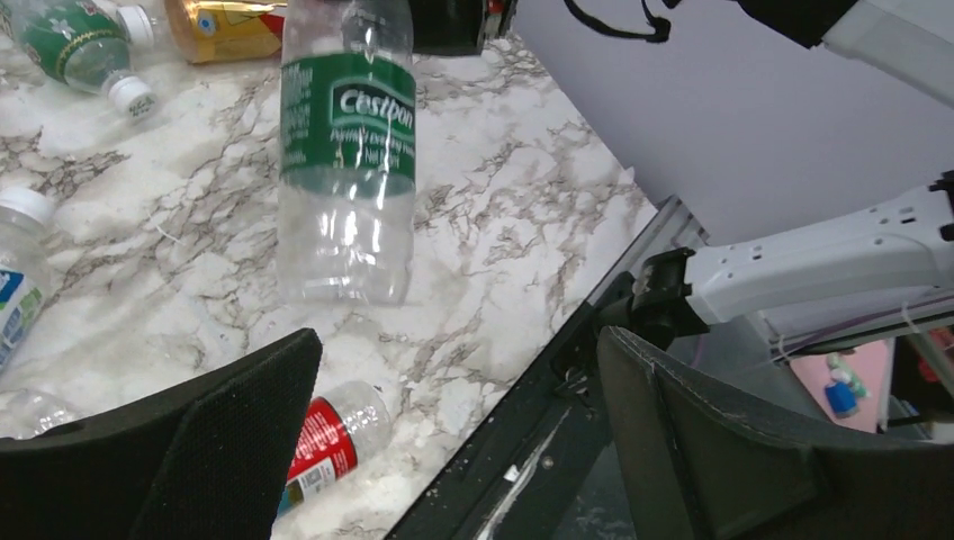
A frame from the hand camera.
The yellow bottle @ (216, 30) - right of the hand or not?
No.
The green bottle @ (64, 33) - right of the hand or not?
No.
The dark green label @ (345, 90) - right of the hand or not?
No.
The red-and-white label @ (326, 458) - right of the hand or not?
No.
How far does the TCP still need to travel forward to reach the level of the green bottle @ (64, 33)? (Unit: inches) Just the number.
11.1
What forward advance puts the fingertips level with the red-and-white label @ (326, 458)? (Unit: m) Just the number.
0.039
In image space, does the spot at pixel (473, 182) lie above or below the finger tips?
Above.
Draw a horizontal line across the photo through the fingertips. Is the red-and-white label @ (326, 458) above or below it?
Below.
